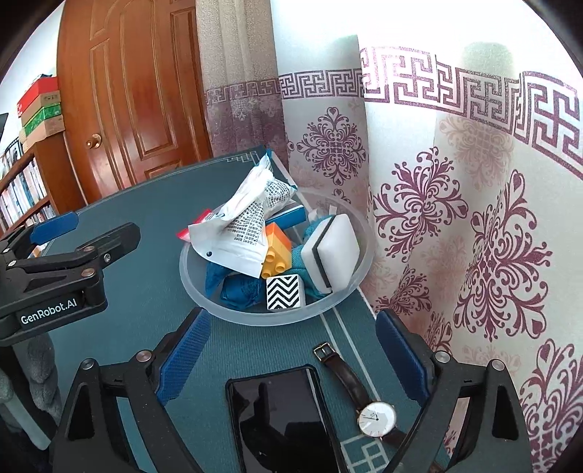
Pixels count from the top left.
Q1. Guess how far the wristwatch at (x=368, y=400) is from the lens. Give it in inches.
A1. 5.4

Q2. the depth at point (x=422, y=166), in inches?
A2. 6.0

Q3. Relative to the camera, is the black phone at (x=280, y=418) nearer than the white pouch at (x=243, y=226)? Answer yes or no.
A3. yes

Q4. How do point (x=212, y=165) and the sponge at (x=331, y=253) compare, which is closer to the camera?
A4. sponge at (x=331, y=253)

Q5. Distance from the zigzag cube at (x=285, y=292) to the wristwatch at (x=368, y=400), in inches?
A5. 4.6

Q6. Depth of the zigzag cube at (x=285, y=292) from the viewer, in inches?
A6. 7.6

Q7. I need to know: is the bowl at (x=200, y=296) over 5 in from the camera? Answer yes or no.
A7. yes

